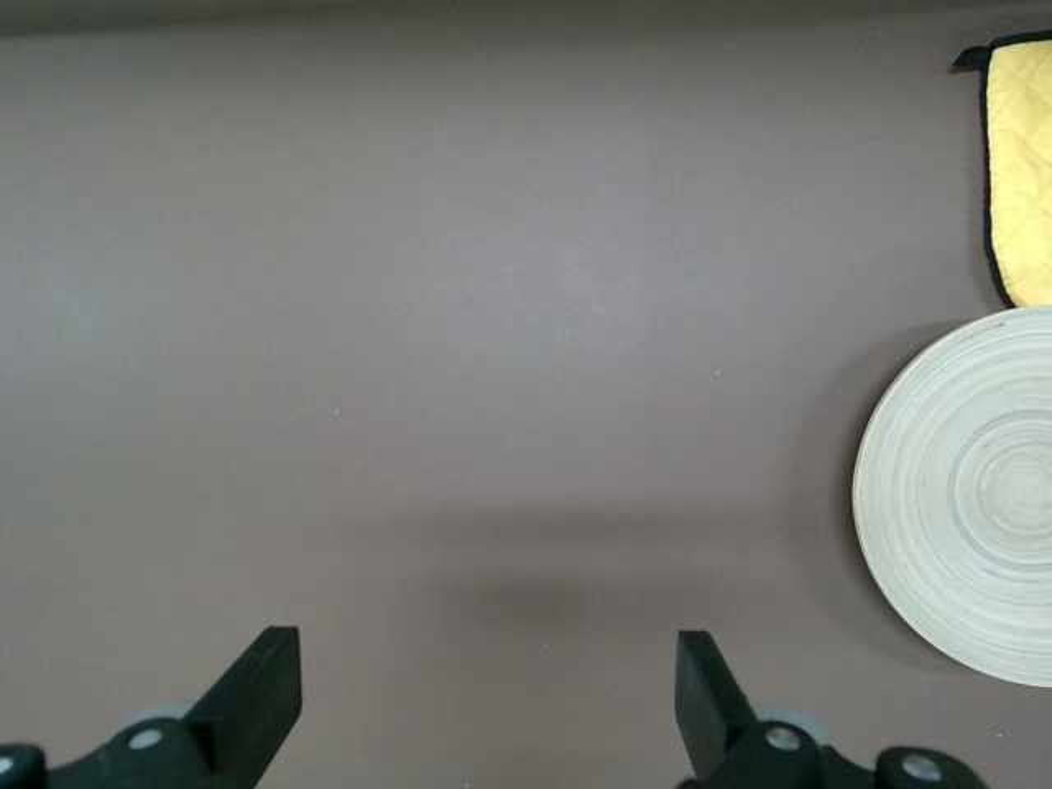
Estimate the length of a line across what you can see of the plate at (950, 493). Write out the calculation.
Real span ≈ 26.3 cm
Edge pixels: (952, 332), (952, 656)
Span in pixels = 656 − 332 = 324 px
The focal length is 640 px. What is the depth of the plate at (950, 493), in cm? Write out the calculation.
Distance from the camera = focal length × real span ÷ span in pixels = 640 × 26.3 ÷ 324 = 52.0 cm
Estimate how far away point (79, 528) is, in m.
0.602
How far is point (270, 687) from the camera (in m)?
0.133
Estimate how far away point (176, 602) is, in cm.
59.5
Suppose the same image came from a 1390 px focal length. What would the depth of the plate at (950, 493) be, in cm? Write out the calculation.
Distance from the camera = focal length × real span ÷ span in pixels = 1390 × 26.3 ÷ 324 = 112.8 cm
